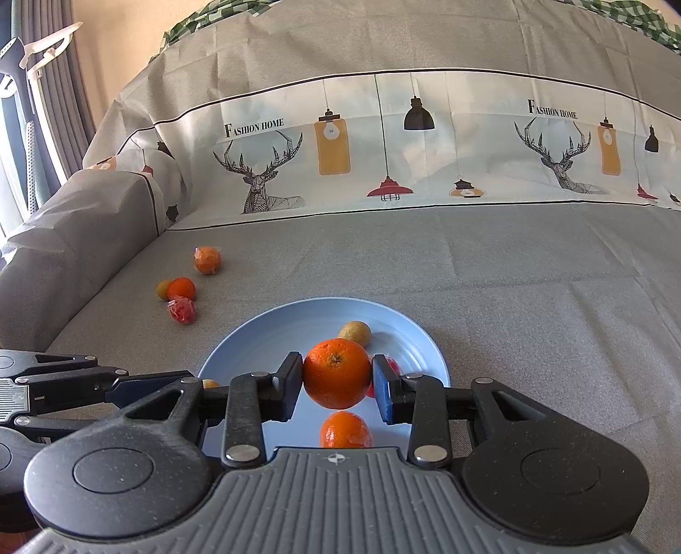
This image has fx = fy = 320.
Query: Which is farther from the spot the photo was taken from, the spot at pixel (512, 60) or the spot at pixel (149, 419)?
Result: It would be the spot at pixel (512, 60).
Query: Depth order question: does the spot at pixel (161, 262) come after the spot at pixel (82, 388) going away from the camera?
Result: yes
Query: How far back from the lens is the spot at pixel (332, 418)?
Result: I'd say 19.8 cm.
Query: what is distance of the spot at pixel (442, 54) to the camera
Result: About 46.5 cm.
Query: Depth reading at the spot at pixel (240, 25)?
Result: 48.6 cm, roughly.
